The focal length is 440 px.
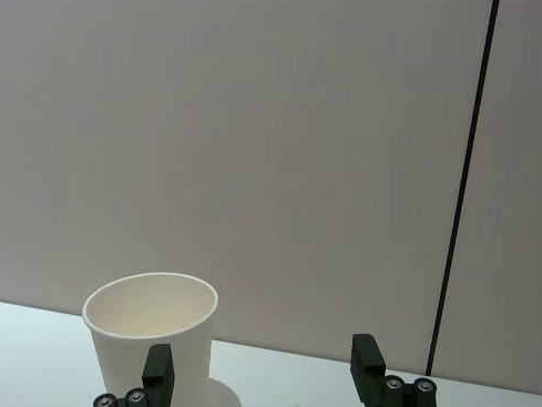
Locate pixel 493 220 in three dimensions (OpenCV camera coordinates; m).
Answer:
(0.172, 0.013, 0.342)

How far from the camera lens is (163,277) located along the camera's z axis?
0.321 meters

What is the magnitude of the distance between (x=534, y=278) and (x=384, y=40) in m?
0.219

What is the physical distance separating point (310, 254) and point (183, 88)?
18.0cm

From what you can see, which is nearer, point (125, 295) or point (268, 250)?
point (125, 295)

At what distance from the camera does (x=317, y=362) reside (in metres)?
0.409

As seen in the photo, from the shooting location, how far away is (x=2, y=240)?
0.469 meters

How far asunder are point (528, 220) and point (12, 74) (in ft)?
1.519

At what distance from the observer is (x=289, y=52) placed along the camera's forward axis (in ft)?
1.123

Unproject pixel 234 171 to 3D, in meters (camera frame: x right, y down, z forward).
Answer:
(-0.032, -0.028, 0.382)

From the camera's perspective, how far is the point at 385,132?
34.3cm

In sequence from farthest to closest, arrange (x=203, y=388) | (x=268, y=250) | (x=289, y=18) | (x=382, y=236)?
(x=268, y=250) → (x=382, y=236) → (x=289, y=18) → (x=203, y=388)

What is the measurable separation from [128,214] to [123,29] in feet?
0.548

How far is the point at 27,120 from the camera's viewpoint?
1.365ft

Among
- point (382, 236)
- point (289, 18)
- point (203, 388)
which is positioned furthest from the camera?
point (382, 236)

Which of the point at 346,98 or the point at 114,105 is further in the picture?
the point at 114,105

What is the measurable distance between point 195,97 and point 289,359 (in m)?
0.256

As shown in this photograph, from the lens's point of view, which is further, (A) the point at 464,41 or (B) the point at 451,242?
(B) the point at 451,242

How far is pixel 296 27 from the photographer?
0.336 metres

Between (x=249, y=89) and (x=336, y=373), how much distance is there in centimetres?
26.2

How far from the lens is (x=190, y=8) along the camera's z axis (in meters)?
0.350

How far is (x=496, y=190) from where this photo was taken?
1.101 feet

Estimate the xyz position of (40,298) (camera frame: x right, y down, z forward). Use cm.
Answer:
(-26.3, 10.9, 47.9)
